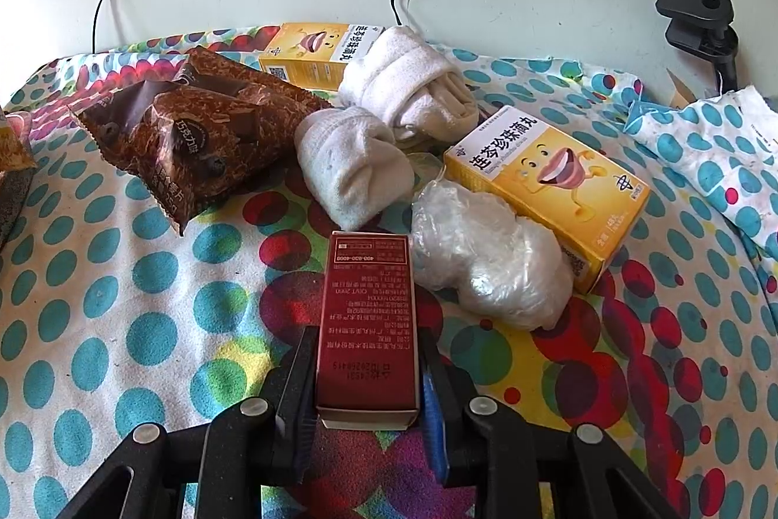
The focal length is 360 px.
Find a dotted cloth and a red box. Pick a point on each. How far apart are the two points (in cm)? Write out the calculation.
Dotted cloth: pixel (92, 319), depth ≈ 13.0 cm
Red box: pixel (367, 319), depth ≈ 10.5 cm
Offset in the image plane ≈ 12.9 cm
Depth offset = 13.0 − 10.5 = 2.5 cm
Distance = √(offset in the image plane² + depth offset²) = √(12.9² + 2.5²) = 13.1 cm
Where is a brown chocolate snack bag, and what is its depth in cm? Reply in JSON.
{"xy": [197, 131], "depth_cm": 13.7}
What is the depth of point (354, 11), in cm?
29.5
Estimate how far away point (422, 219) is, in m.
0.122
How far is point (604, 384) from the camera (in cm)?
10.9
